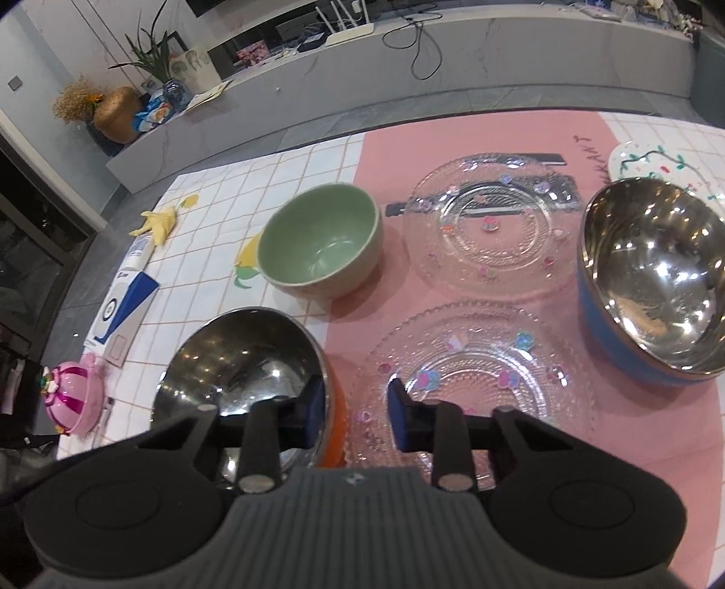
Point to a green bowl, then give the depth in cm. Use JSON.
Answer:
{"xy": [320, 243], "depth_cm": 27.4}

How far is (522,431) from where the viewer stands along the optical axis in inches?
3.06

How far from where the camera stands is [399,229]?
0.907 ft

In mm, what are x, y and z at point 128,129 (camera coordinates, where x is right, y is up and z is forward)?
(-1265, 972, 1360)

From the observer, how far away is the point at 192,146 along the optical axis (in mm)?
1431

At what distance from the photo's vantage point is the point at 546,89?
937 millimetres

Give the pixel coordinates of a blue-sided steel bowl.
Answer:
[653,281]

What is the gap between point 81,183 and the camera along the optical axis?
152.3 cm

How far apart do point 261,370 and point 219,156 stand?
1602mm

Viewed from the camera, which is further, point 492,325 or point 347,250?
point 347,250

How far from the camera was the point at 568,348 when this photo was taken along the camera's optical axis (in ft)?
0.60

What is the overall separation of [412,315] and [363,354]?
4.3 cm

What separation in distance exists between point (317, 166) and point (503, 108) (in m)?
0.94

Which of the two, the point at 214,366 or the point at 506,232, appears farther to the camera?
the point at 506,232

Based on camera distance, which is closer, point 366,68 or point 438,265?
point 438,265

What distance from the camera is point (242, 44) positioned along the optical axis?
1.18m

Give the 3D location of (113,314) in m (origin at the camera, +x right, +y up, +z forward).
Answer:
(-0.290, -0.009, 0.327)

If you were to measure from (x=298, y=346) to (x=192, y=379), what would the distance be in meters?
0.08

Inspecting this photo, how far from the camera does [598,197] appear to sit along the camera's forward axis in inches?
5.85

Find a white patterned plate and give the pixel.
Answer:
(657, 166)
